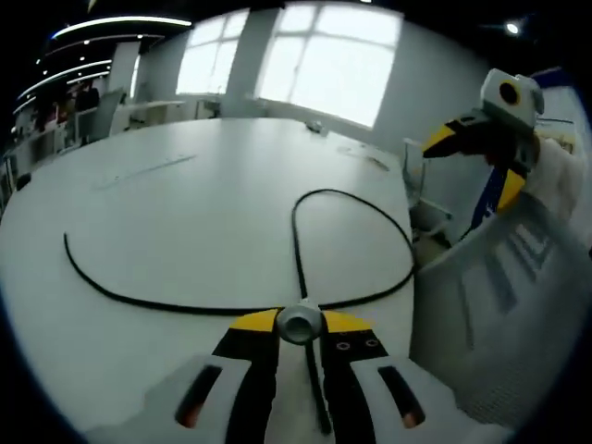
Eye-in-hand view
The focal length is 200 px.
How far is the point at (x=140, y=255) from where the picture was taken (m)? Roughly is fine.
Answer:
0.2 m.
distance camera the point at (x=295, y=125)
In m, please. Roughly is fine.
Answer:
1.4 m.
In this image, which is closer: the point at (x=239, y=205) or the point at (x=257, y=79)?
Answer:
The point at (x=239, y=205).
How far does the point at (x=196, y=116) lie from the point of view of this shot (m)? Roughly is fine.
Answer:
2.4 m.
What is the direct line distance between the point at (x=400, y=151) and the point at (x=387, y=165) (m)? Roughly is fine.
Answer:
1.2 m.
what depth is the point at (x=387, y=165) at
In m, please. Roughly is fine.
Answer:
1.0 m.
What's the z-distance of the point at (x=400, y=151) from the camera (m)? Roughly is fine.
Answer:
1.9 m.
